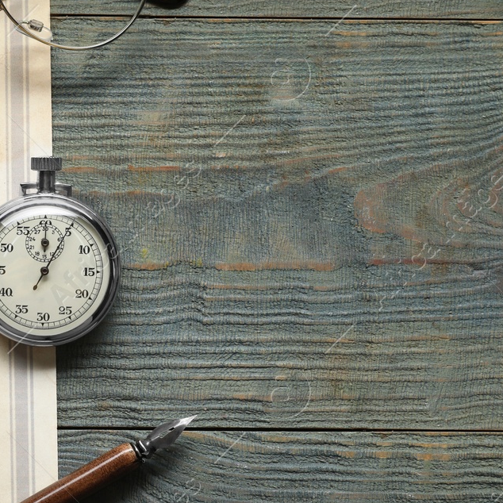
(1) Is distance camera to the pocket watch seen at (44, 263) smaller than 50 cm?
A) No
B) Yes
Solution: B
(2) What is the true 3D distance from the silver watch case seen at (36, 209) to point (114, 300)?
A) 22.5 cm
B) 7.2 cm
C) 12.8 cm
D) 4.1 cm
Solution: D
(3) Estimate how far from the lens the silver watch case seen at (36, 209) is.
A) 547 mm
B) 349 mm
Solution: B
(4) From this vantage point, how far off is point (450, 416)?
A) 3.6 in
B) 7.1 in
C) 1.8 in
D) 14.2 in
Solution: D
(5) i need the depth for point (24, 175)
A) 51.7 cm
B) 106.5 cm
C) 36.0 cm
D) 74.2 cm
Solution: C
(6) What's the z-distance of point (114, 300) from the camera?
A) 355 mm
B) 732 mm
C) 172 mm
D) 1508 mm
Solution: A
